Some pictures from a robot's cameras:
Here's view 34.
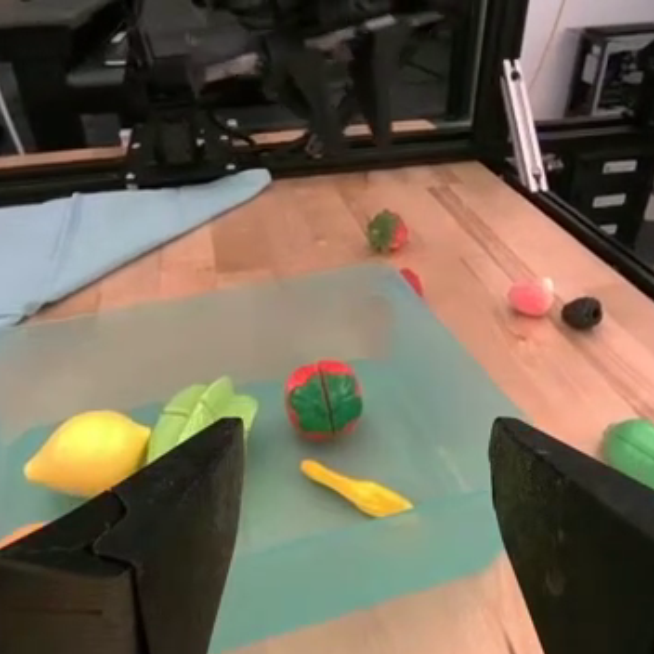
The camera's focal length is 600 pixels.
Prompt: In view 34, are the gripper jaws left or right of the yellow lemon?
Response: right

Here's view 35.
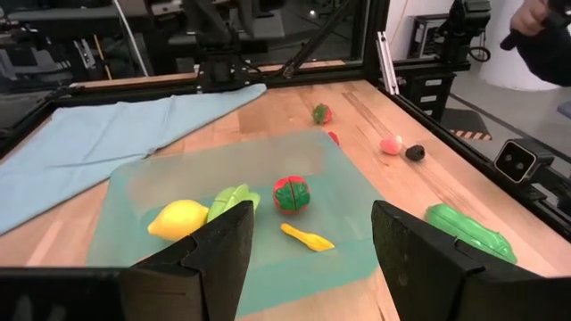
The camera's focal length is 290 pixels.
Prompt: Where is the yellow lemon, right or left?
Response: left

